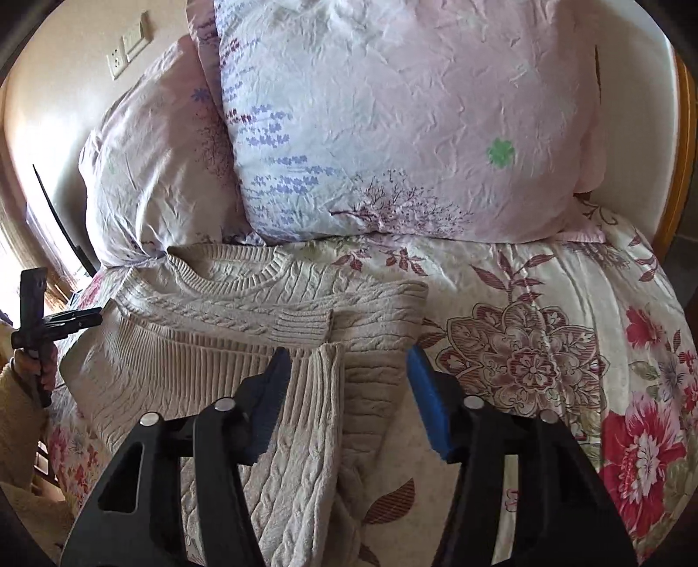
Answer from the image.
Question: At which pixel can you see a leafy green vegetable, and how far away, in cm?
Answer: Not visible

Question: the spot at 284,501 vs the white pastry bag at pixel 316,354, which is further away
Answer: No white pastry bag in view

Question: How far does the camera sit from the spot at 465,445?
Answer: 6.1cm

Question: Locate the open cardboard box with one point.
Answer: Not in the image

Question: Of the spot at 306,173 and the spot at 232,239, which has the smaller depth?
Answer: The spot at 306,173

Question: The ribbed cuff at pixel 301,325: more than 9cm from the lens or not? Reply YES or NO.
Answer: YES

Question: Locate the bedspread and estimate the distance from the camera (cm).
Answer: 545,305, 18.8cm

